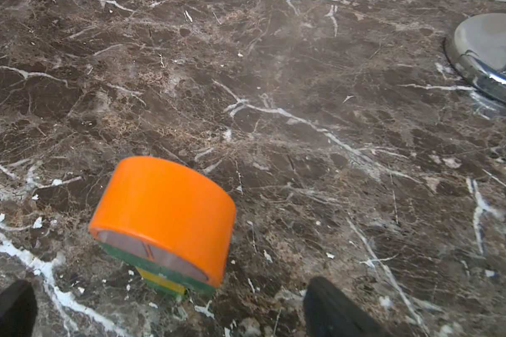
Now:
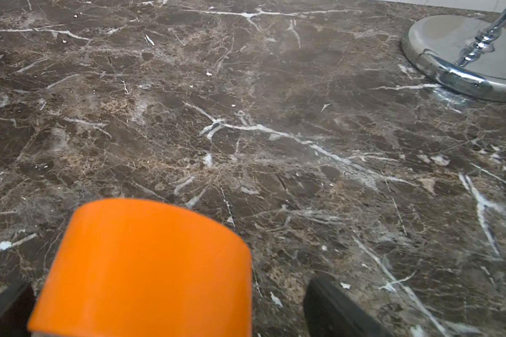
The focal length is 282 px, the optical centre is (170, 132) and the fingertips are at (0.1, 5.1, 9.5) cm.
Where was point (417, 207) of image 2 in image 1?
[415, 201]
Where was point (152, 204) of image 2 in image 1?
[175, 165]
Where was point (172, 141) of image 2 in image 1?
[198, 115]
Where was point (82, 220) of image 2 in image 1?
[123, 169]
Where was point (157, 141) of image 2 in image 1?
[185, 113]
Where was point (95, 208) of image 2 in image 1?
[132, 162]
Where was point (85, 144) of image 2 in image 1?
[123, 109]
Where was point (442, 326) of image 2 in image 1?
[408, 300]
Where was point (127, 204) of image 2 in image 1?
[156, 162]
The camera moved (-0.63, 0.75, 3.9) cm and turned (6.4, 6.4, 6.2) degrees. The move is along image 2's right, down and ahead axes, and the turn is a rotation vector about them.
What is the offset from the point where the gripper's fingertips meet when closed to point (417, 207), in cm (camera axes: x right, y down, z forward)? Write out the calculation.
In image 1: (415, 201)
Lens distortion: small
Without the rotation = (415, 201) rotated by (-6.4, -6.4, -6.2) degrees = (377, 204)
Shift in x = 377 - 417 = -40 px
Pixels from centre = 377 - 170 = 207 px
Depth = (focal length * move right - pixels from centre * move ahead) / shift = (282 * (-0.63) - 207 * 3.9) / (-40) = (-177.66 - 807.3) / (-40) = -984.96 / (-40) = 24.6 cm
Right of the camera ~ 21.6 cm
Down from the camera ~ 6.1 cm
Offset = (right, down, depth) - fingertips = (21.6, 6.1, 24.6) - (0.1, 5.1, 9.5) = (21.5, 1.0, 15.1) cm
Between the fingers? no
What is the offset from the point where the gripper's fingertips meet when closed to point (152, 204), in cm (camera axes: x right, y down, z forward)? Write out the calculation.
In image 1: (175, 165)
Lens distortion: small
Without the rotation = (175, 165) rotated by (-6.4, -6.4, -6.2) degrees = (149, 199)
Shift in y = 199 - 204 = -5 px, too small to triangulate
Estimated depth ~ 7.9 cm
Right of the camera = (x - centre x) * depth / focal length = (152 - 170) * 7.9 / 282 = -0.5 cm
Down from the camera = (y - centre y) * depth / focal length = (204 - 132) * 7.9 / 282 = 2.0 cm
Offset = (right, down, depth) - fingertips = (-0.5, 2.0, 7.9) - (0.1, 5.1, 9.5) = (-0.6, -3.1, -1.6) cm
Between the fingers? no
